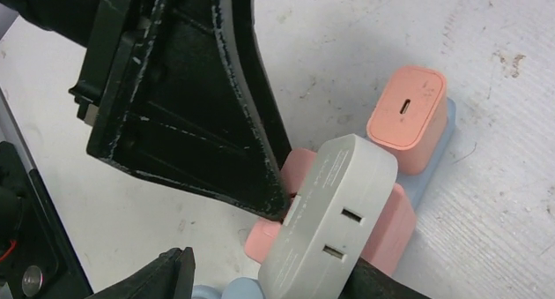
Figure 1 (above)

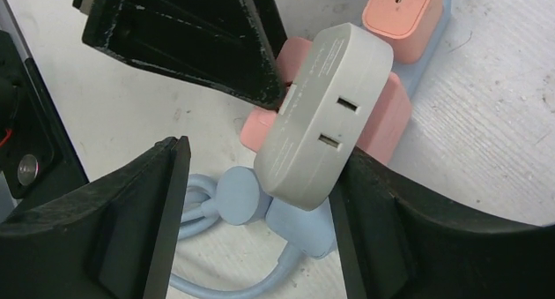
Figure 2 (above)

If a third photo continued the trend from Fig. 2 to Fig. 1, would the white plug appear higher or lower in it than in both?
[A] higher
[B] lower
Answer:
B
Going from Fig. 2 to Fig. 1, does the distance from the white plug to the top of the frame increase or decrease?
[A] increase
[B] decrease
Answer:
A
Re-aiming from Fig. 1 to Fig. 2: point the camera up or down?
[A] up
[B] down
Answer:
B
